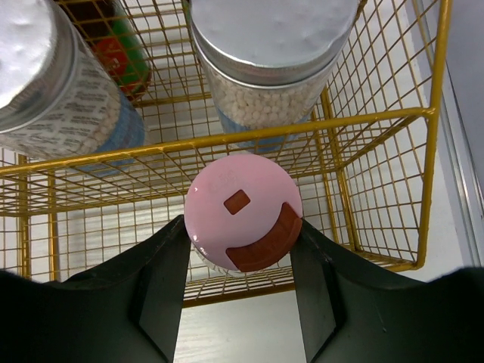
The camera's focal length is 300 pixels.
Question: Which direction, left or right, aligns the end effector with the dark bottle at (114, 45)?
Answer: For the dark bottle at (114, 45), it's left.

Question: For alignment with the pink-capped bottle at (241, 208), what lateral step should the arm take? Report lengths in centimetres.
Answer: My estimate is 0.1 cm right.

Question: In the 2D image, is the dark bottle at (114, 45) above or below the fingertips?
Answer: The dark bottle at (114, 45) appears above the fingertips in the 2D image.

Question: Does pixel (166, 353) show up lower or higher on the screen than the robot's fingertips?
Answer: In the photo, pixel (166, 353) appears lower than the robot's fingertips.

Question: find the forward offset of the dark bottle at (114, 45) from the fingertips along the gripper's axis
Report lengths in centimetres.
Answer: 9.4 cm along the approach axis.

